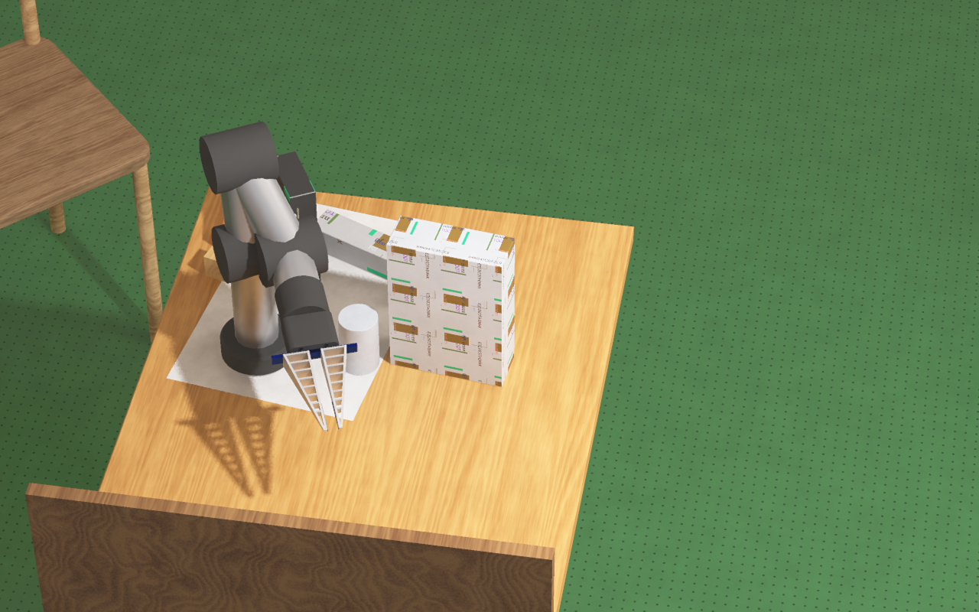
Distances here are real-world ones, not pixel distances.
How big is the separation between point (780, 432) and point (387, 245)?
1485 mm

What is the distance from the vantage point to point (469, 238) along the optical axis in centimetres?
403.2

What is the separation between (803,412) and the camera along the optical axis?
17.566 feet

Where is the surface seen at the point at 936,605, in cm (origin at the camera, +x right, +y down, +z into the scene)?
(75.6, 50.6, 501.9)

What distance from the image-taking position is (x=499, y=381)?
413.8 centimetres

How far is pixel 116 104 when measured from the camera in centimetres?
599.8

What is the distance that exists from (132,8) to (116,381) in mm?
1118

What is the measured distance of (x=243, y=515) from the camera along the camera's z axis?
3.657m

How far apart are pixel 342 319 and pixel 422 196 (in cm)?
168.6

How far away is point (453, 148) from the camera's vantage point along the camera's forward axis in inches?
232.07

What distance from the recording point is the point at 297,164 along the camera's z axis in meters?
4.222

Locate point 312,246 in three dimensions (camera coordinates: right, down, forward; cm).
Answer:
(-23.9, -8.0, 401.1)

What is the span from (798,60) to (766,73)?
0.081 meters

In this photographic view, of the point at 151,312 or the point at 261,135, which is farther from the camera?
the point at 151,312

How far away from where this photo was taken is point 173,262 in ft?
18.541

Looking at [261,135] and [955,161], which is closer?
[261,135]
